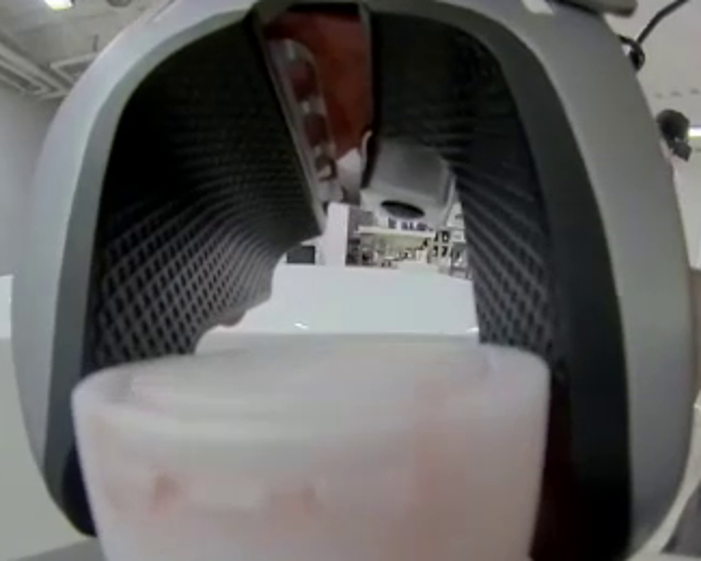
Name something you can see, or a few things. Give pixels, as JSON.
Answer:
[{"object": "white cap", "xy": [313, 523]}]

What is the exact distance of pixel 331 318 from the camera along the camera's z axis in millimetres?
904

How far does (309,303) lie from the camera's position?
911 millimetres

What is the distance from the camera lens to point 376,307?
0.943 metres

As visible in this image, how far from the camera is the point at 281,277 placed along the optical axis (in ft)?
3.047

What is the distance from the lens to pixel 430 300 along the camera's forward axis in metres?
0.971
